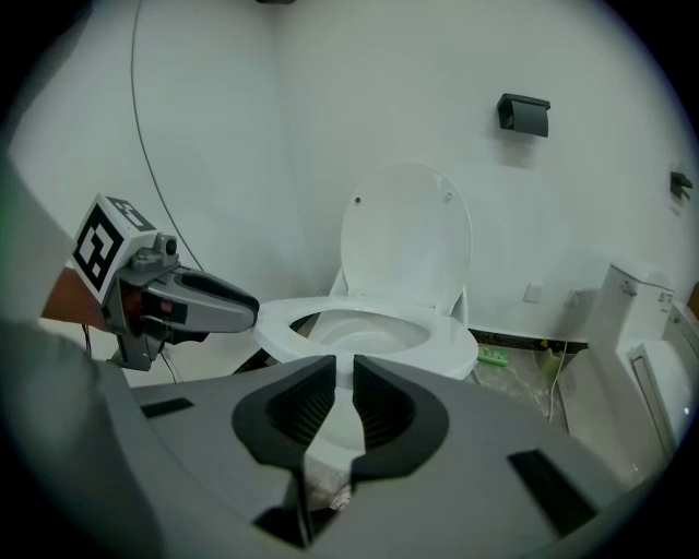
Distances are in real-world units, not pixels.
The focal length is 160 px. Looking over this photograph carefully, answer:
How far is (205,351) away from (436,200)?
102.7 cm

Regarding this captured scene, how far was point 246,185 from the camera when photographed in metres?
0.656

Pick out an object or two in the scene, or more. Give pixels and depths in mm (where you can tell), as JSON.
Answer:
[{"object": "black box", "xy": [523, 111]}, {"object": "lid", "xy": [405, 234], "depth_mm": 431}]

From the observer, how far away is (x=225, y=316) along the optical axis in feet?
0.413

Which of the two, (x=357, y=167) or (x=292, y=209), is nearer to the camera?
(x=357, y=167)

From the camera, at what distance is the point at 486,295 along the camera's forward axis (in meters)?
0.633

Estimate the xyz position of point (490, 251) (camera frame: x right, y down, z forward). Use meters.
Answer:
(0.594, -0.102, 0.553)

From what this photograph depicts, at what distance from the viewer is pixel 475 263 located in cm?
60.9

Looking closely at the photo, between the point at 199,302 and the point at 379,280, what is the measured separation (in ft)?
1.474

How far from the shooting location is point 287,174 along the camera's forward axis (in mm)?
843

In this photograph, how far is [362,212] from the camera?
1.544 feet

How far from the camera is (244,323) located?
0.463 ft

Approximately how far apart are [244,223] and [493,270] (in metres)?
1.147

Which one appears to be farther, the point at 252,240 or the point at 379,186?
the point at 252,240

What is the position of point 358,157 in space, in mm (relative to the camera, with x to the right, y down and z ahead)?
(51, -537, 653)

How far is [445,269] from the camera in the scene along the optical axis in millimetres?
392

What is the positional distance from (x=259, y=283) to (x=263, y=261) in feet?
0.385

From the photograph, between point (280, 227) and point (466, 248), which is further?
point (280, 227)
